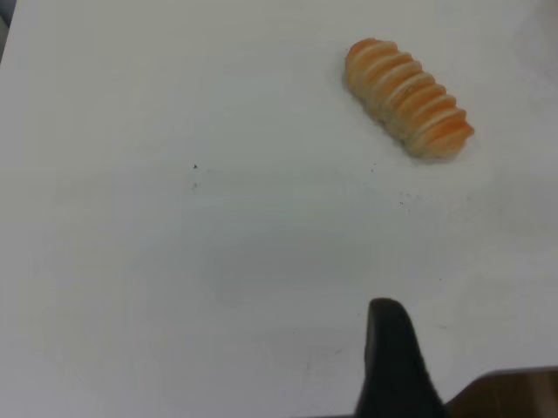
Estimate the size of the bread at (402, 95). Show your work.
True span ≈ 14.7 cm
Edges: (352, 46), (458, 151)
Span in pixels = √((458 − 352)² + (151 − 46)²) = 149 px
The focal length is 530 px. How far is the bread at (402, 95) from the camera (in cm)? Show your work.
Depth = focal length × true span ÷ span in pixels = 530 × 14.7 ÷ 149 = 52.3 cm
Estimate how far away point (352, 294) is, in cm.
44.1
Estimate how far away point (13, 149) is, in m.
0.518
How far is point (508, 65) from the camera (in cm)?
54.5
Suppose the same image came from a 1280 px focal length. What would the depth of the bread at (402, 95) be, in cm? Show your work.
Depth = focal length × true span ÷ span in pixels = 1280 × 14.7 ÷ 149 = 126.3 cm
